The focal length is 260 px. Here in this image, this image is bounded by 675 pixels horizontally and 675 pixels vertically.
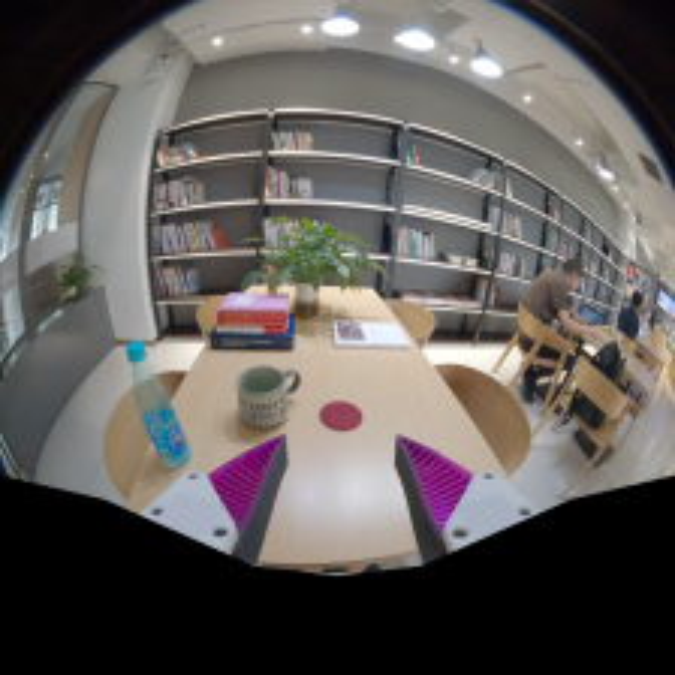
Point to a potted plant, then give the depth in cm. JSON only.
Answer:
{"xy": [314, 260], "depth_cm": 79.5}

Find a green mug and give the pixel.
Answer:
(266, 393)

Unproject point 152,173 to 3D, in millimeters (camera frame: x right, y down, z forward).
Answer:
(-1612, -1410, 1461)

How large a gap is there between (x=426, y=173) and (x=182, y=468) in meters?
2.394

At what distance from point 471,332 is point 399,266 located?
1215mm

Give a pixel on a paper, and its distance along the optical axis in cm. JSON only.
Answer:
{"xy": [366, 332], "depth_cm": 86.3}

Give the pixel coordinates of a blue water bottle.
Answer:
(158, 408)

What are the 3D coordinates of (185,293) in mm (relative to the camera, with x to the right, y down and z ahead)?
(-1421, -397, 2121)

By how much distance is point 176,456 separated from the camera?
341mm

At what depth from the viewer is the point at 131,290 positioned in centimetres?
182.1

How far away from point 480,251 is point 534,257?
3.059ft

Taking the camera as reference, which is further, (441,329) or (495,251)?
(441,329)

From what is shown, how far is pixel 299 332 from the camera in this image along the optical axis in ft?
2.847

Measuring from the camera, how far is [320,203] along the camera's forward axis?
1846mm

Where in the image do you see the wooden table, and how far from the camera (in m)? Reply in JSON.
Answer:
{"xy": [332, 453], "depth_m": 0.438}

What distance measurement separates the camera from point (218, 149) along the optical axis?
1688mm

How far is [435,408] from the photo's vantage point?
0.563m

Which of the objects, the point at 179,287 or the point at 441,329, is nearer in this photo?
the point at 179,287

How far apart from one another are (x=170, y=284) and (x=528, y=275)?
3944mm

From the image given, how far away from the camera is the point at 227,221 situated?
2.038 m

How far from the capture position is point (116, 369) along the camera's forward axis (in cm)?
165.0

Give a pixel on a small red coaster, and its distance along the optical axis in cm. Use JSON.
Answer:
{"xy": [339, 414], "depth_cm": 53.0}

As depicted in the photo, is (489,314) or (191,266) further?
(489,314)
